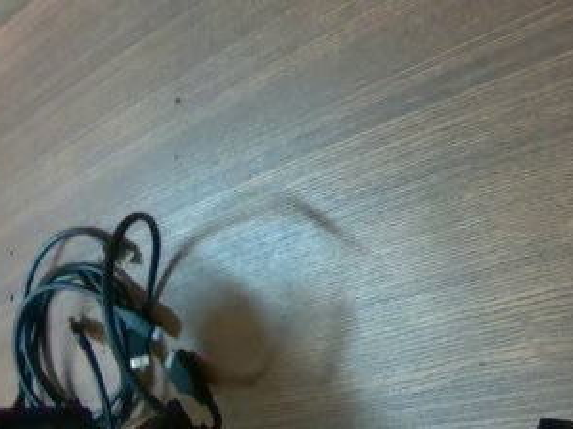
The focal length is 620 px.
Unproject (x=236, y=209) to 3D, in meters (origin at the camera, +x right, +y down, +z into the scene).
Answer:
(-0.031, -0.003, 0.420)

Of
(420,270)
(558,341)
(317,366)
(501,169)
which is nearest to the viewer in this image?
(558,341)

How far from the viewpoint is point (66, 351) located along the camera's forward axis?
52.5cm

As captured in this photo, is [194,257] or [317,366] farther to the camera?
[194,257]

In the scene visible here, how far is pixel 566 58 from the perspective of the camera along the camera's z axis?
294 mm

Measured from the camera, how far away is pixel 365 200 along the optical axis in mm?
362

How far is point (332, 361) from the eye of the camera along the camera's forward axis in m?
0.372

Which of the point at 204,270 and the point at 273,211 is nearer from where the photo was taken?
the point at 273,211

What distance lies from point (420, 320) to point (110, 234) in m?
0.263

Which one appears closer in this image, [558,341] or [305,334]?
[558,341]

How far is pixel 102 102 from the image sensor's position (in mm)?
505

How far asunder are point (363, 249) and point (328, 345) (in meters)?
0.063

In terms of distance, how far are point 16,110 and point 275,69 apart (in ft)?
0.932

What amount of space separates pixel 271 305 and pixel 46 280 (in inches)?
8.59

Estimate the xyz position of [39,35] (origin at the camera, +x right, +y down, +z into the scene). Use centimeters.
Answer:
(-20.6, -15.2, 55.6)

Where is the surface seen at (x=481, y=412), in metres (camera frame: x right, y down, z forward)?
(0.103, 0.104, 0.315)

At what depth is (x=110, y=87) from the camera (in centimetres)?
50.1

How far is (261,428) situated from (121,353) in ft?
0.367

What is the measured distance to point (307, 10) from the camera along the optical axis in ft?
1.279

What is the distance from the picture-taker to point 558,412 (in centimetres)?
29.2

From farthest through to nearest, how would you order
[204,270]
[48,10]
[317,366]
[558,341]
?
[48,10], [204,270], [317,366], [558,341]

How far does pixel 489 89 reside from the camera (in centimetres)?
31.8

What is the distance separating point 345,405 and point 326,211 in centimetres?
11.6
